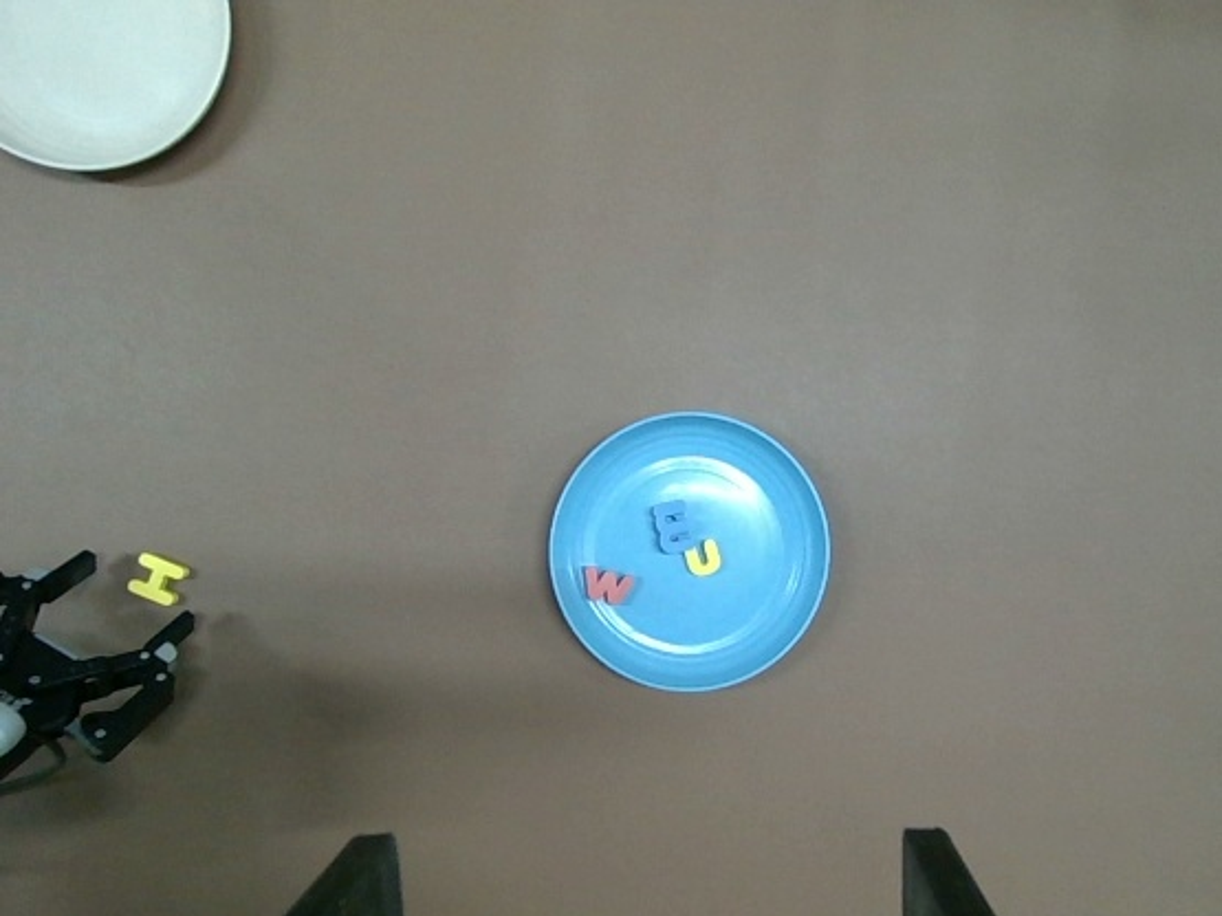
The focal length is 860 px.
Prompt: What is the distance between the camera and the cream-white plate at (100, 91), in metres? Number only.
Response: 0.571

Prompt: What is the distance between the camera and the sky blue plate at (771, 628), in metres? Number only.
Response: 0.619

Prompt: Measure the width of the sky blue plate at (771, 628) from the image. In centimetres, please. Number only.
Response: 19.9

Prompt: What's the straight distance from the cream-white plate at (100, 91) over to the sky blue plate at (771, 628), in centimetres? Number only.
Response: 58.8

